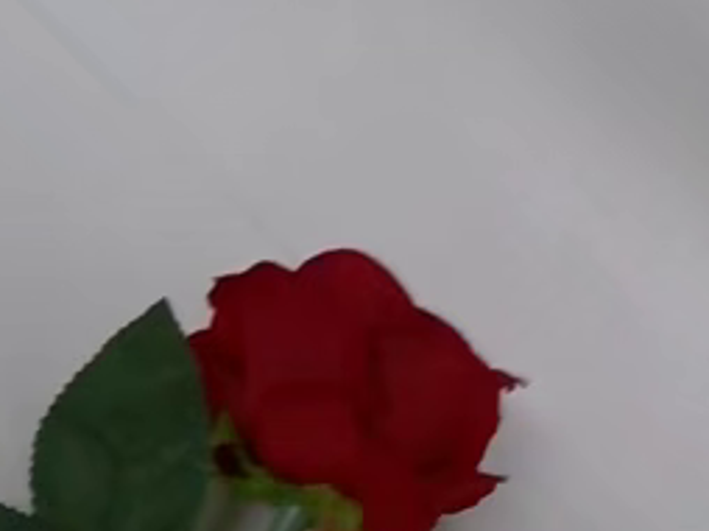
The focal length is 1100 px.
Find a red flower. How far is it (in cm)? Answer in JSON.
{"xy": [341, 370], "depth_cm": 25.9}
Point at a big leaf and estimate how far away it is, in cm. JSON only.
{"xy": [129, 456], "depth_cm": 26.6}
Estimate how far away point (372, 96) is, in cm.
39.1
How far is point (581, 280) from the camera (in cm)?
37.8
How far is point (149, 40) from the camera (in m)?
0.37
